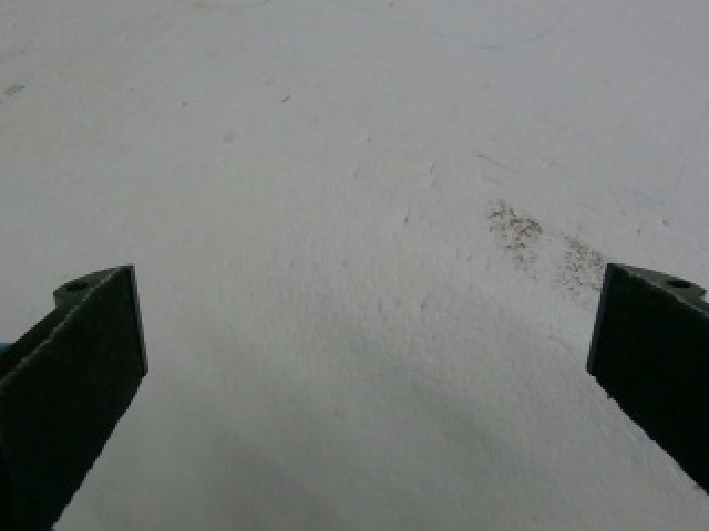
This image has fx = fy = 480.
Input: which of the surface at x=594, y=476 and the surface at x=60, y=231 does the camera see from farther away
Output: surface at x=60, y=231
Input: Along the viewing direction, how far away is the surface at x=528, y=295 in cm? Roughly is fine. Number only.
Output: 16
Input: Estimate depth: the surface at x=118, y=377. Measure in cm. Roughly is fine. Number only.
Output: 8
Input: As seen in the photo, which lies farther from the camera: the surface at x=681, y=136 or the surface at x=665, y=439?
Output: surface at x=681, y=136
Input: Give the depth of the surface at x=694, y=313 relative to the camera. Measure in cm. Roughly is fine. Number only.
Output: 8
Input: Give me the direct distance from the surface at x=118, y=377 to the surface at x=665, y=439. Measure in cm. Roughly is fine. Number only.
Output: 9
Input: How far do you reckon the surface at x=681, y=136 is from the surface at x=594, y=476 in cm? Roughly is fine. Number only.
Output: 14
